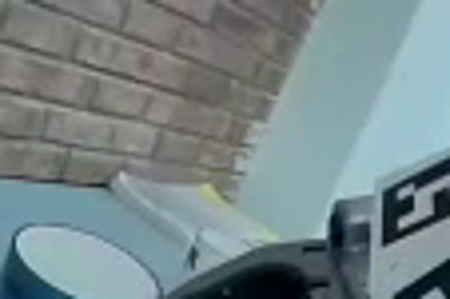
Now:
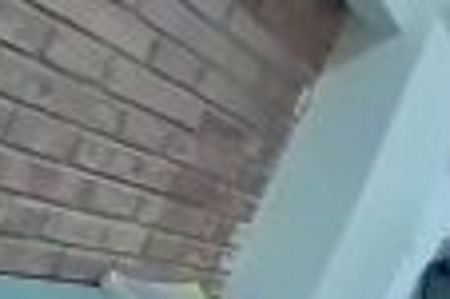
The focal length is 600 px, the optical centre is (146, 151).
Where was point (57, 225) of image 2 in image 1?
[61, 125]
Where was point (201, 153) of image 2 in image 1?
[212, 48]
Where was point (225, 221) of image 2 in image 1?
[239, 119]
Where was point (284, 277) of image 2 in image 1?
[301, 177]
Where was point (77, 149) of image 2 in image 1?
[79, 44]
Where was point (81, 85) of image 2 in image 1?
out of view
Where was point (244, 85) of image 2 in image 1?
out of view
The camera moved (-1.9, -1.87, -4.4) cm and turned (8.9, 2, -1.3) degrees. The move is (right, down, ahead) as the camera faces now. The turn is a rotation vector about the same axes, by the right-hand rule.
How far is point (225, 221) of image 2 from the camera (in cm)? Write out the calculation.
Same point in image 1: (239, 119)
Lens distortion: small
Without the rotation = (239, 119) rotated by (-8.9, -2, 1.3) degrees = (218, 214)
Parallax in x = 218 - 225 = -7 px, too small to triangulate
Estimated depth ≈ 117.0 cm
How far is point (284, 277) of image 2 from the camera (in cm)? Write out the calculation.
Same point in image 1: (301, 177)
Lens distortion: small
Without the rotation = (301, 177) rotated by (-8.9, -2, 1.3) degrees = (280, 275)
Parallax in x = 280 - 284 = -4 px, too small to triangulate
Estimated depth ≈ 116.7 cm
